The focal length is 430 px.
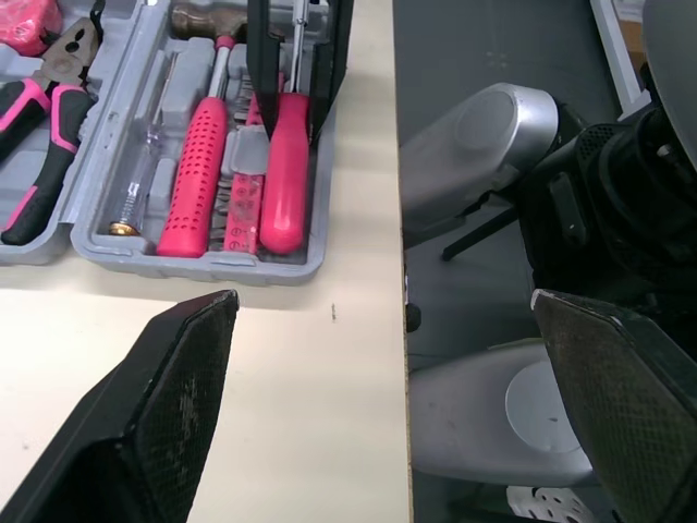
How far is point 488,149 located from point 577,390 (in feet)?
0.992

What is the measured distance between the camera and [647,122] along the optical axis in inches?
9.20

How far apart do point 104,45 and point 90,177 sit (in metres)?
0.097

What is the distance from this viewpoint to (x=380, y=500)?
0.592ft

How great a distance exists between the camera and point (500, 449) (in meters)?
0.276

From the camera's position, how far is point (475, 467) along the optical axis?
0.292m

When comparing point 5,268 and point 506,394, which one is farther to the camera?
point 506,394

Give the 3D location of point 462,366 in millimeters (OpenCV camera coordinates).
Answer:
(84, 78, 323)

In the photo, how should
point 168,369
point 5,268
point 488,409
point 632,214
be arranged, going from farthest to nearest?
1. point 488,409
2. point 632,214
3. point 5,268
4. point 168,369

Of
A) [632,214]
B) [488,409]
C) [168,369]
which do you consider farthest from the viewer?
[488,409]

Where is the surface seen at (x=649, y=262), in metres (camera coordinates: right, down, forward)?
(0.171, -0.001, 0.245)

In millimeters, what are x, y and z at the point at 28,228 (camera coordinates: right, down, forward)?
(-150, -16, 198)

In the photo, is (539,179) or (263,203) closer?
(263,203)

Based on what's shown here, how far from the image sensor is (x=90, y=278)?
0.204 meters

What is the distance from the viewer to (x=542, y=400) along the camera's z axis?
263 mm

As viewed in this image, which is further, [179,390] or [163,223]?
[163,223]

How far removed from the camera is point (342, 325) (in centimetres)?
21.0

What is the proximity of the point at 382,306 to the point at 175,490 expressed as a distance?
0.517ft

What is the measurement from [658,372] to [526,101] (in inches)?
12.91

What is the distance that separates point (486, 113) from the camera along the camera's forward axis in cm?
36.3

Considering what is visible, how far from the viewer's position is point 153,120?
0.771 feet

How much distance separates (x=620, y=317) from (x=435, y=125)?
14.34 inches

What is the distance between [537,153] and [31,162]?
0.343 m
